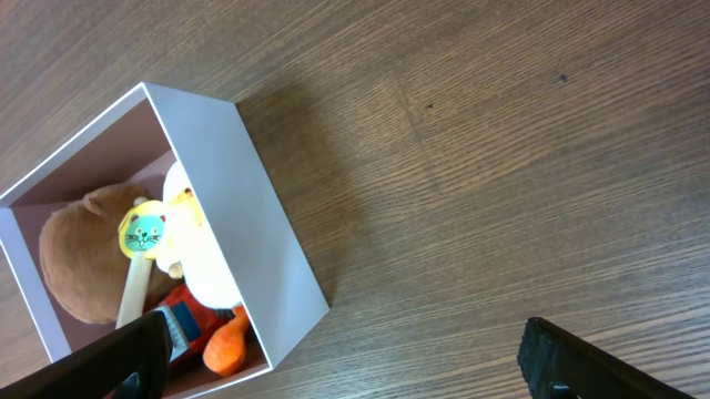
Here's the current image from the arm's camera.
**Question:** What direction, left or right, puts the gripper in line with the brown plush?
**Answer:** left

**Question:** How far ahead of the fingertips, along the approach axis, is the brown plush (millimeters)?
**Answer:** 149

